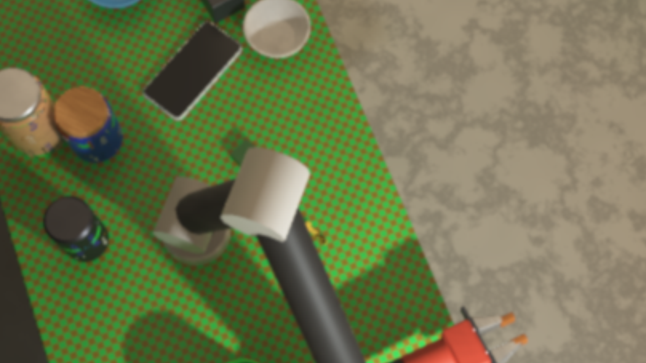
Query: Estimate how far from the lens the phone at (192, 71) is. Measure in metres.
Result: 1.42 m
Query: What depth would a depth sensor at the camera report for the bowl at (277, 26) in metres?
Result: 1.45 m
Query: Give me the range from the camera to the jar at (88, 123). Measure in metres.
Result: 1.27 m
Query: What's the camera's distance to the spot at pixel (16, 141) in metres?
Result: 1.31 m
Query: is the spot at pixel (291, 178) behind the spot at pixel (571, 104) depth-wise
Return a boolean.
Result: false
Query: What's the distance from my viewpoint to the spot at pixel (293, 288) in metres?
Result: 1.06 m
Query: In terms of distance from the camera, by what margin does the spot at pixel (555, 31) exceed the spot at pixel (277, 234) in metres?
Result: 1.40 m
